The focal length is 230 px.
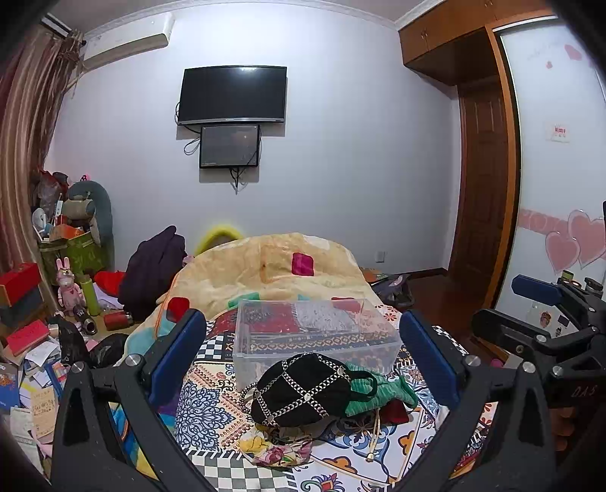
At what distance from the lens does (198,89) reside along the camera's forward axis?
119.7 cm

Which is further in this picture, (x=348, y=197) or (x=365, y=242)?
(x=365, y=242)

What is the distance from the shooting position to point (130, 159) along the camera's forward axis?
1.27 meters

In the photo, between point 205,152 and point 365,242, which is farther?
point 365,242

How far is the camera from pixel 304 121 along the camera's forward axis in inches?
59.42

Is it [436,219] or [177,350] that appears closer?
[177,350]

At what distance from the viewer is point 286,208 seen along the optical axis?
1.66 metres

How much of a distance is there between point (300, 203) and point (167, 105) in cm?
125.5

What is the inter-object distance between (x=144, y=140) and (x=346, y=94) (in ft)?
5.09

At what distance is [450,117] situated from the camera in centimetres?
177.1

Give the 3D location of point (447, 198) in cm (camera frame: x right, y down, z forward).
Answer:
(146.3, -46.1, 199.7)

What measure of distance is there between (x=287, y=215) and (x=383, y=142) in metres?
0.98

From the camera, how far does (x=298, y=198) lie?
1.66m

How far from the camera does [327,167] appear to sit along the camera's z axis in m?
1.65

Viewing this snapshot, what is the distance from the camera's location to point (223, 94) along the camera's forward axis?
1.25 metres

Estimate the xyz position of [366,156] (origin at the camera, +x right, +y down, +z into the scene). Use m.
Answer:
(0.492, -0.686, 1.687)

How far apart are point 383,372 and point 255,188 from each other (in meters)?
1.46

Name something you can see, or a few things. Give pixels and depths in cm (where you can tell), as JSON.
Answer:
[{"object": "floral fabric", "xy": [275, 450]}, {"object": "storage box", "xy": [316, 335], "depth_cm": 45.2}, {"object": "yellow blanket", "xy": [273, 273], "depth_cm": 81.6}]
